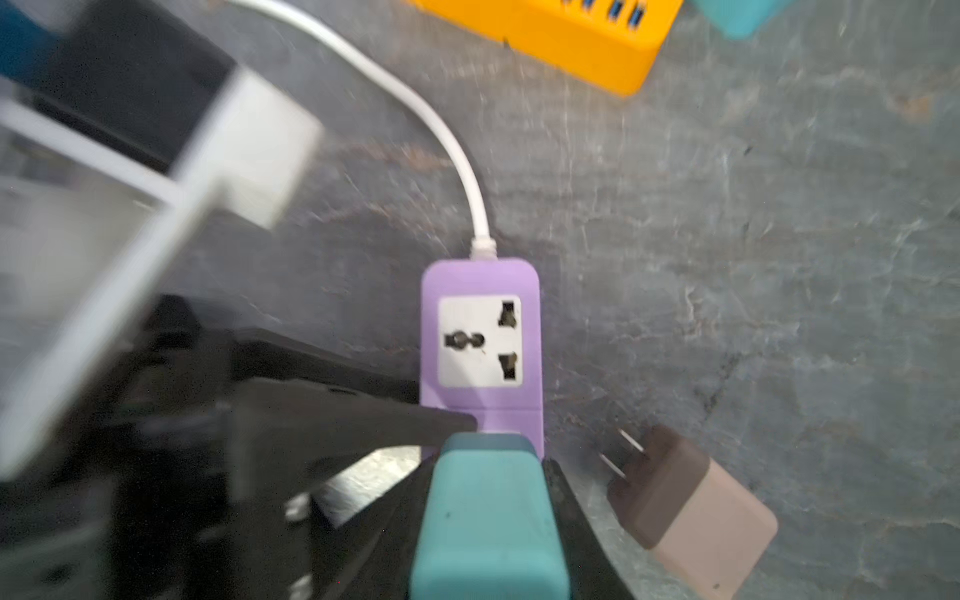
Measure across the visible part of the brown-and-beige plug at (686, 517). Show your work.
Physical size ~ 4.0 cm
Edges: (655, 558), (725, 470)
Size in pixels = sqrt((725 - 655)**2 + (558 - 470)**2) = 112 px
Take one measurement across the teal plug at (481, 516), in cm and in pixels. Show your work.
Physical size ~ 2.5 cm
Edges: (423, 516), (554, 516)
Size in pixels = 554 - 423 = 131 px
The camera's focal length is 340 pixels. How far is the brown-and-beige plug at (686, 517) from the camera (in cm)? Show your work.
Depth = focal length * physical size / size in pixels = 340 * 4.0 / 112 = 12.1 cm
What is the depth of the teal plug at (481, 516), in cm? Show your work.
Depth = focal length * physical size / size in pixels = 340 * 2.5 / 131 = 6.5 cm
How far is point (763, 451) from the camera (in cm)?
14.9
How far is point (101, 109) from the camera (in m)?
0.07
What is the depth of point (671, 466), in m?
0.13
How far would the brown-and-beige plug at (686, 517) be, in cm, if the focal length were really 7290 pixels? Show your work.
Depth = focal length * physical size / size in pixels = 7290 * 4.0 / 112 = 260.4 cm
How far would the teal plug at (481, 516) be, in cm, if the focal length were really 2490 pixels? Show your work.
Depth = focal length * physical size / size in pixels = 2490 * 2.5 / 131 = 47.5 cm
